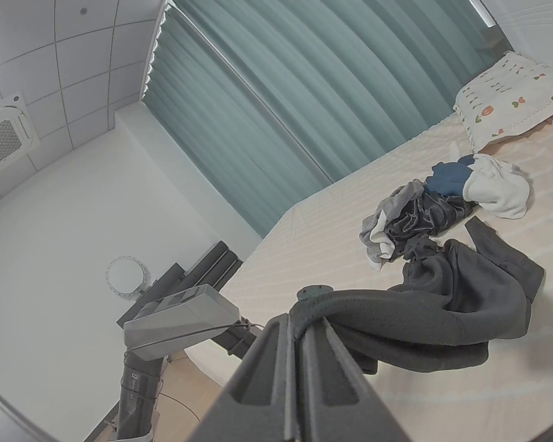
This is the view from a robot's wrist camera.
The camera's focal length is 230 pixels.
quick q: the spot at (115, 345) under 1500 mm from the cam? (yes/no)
no

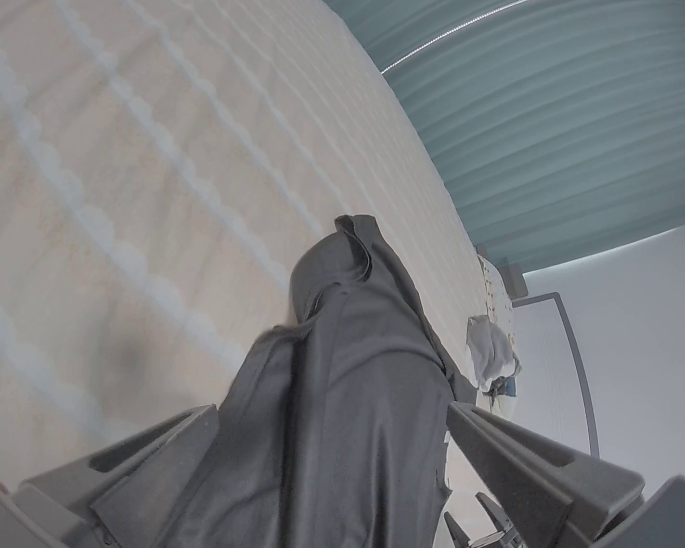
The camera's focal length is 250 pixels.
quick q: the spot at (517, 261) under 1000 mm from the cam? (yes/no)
no

